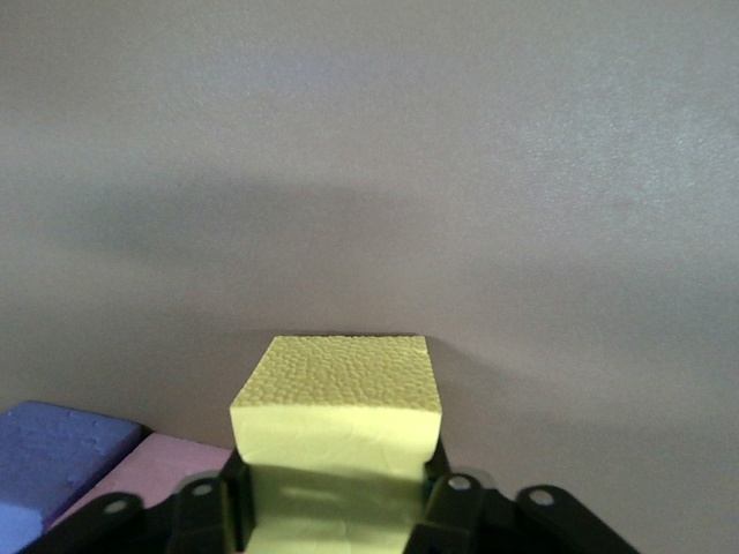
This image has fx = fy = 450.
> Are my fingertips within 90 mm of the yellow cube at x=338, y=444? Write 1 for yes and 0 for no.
1
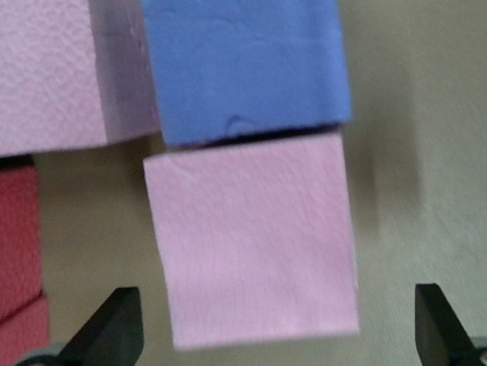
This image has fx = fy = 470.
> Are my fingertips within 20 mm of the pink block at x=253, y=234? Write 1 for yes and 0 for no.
0
